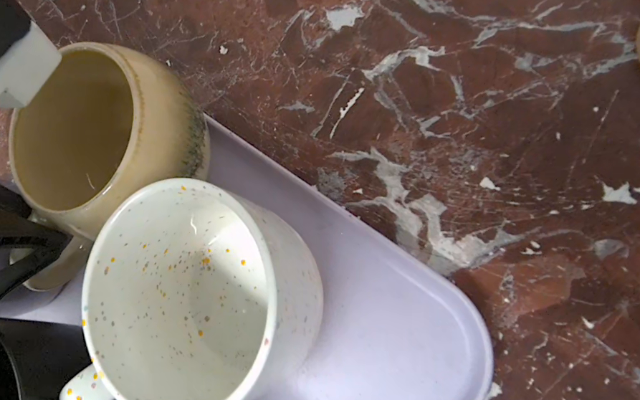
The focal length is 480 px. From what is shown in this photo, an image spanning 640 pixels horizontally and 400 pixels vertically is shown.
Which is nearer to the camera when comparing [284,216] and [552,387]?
[552,387]

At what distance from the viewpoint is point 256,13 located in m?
0.309

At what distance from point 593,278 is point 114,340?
211 millimetres

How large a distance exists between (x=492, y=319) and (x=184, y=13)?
9.94 inches

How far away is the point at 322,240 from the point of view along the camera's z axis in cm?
27.4

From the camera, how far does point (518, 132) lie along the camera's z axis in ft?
0.868

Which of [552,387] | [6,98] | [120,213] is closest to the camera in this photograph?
[6,98]

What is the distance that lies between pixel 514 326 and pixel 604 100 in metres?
0.106

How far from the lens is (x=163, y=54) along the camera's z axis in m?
0.322

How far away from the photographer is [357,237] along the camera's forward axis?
269 millimetres

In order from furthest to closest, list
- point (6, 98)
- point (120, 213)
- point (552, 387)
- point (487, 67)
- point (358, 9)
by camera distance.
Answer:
point (358, 9), point (487, 67), point (552, 387), point (120, 213), point (6, 98)

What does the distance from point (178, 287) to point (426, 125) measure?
0.518 ft

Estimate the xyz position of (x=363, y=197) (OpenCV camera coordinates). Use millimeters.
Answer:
(20, -2, 277)

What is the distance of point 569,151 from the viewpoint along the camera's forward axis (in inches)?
10.18

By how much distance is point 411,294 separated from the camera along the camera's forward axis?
25.9cm

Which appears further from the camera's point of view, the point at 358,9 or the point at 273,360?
the point at 358,9

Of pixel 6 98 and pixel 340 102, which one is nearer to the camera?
pixel 6 98

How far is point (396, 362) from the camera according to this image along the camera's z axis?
25.6 cm

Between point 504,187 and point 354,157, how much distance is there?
0.072 meters

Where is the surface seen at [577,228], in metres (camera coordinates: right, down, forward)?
(0.110, 0.011, 0.253)

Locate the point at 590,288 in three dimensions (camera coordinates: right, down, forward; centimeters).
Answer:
(11.3, 3.5, 24.9)

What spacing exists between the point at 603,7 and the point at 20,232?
0.291m

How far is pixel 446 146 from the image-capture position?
271 millimetres
